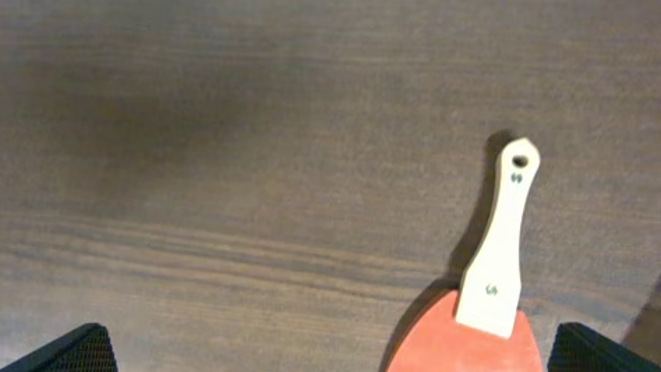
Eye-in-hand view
> distance the scraper located at (490, 300) and pixel (282, 332)
About 13.6 cm
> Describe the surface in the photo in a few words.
A dark brown wood-grain surface.
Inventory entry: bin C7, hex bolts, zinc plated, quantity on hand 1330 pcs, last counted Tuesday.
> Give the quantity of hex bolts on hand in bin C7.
There are 1330 pcs of hex bolts on hand in bin C7.
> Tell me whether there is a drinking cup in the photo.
No, there is no drinking cup in the photo.
> Estimate the distance between the camera and the scraper located at (490, 300).
About 28.2 cm
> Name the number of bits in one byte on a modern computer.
One byte has eight bits on a modern computer.
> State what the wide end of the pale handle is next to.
The wide end of the pale handle is next to a rounded reddish-orange piece.
